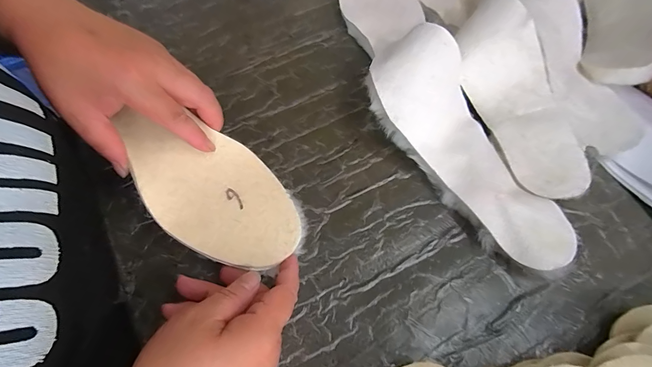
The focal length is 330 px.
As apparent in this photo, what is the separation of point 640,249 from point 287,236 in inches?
11.70

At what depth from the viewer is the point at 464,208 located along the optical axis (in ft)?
0.924

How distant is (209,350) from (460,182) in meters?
0.233

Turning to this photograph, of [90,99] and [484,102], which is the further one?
[484,102]

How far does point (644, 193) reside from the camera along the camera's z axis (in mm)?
295

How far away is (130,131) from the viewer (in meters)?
0.284

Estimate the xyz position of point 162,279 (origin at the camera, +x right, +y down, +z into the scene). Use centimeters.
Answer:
(-13.2, 7.8, 26.6)

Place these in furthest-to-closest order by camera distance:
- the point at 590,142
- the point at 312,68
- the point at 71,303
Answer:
the point at 312,68 > the point at 590,142 > the point at 71,303

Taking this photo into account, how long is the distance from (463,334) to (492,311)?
3.0 cm

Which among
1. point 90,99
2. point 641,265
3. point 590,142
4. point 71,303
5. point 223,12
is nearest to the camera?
point 71,303

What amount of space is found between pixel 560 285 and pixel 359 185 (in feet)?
0.598

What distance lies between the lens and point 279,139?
33.9 cm

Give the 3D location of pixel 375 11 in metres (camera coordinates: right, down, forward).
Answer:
(0.061, -0.214, 0.408)

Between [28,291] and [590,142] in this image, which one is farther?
[590,142]

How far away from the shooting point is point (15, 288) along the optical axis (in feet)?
0.553

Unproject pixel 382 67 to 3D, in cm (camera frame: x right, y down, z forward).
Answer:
(5.3, -11.0, 31.1)

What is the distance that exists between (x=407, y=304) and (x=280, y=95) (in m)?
0.250

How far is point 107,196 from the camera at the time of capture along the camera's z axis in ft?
0.985

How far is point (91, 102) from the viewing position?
0.770 feet

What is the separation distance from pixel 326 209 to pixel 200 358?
0.522 feet

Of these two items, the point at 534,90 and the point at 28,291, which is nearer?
the point at 28,291

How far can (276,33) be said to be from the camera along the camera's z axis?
41.9 cm

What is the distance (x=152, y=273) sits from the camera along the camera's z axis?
269 mm
